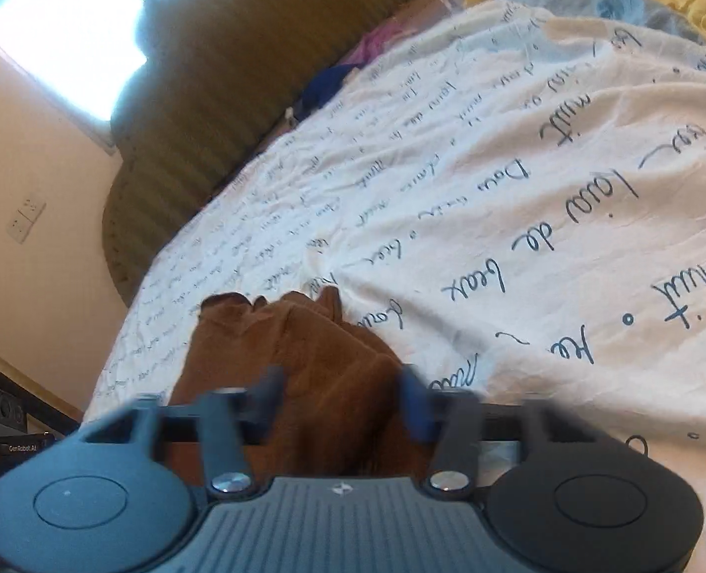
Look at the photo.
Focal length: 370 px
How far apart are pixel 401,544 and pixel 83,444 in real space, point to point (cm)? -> About 6.0 cm.
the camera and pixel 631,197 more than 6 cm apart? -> Yes.
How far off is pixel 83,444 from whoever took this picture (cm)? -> 5.3 cm, roughly.
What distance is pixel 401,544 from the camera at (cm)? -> Maybe 4.0 cm.
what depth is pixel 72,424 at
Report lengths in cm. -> 86.9 cm.
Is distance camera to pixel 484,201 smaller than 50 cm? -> Yes.
